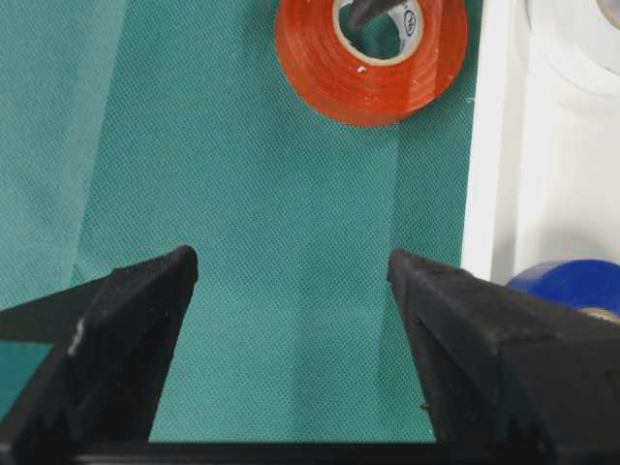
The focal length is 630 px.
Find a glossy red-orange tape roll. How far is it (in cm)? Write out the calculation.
Pixel: (358, 89)
Edges: (281, 63), (461, 63)
Span in pixels = 461 − 281 = 180 px
Real span ≈ 7.1 cm
Distance from the camera = focal length × real span ÷ span in pixels = 630 × 7.1 ÷ 180 = 24.9 cm
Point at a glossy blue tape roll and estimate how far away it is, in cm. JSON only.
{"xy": [579, 285], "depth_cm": 24.5}
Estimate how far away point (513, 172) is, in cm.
26.5
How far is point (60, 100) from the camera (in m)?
0.230
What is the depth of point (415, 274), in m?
0.137
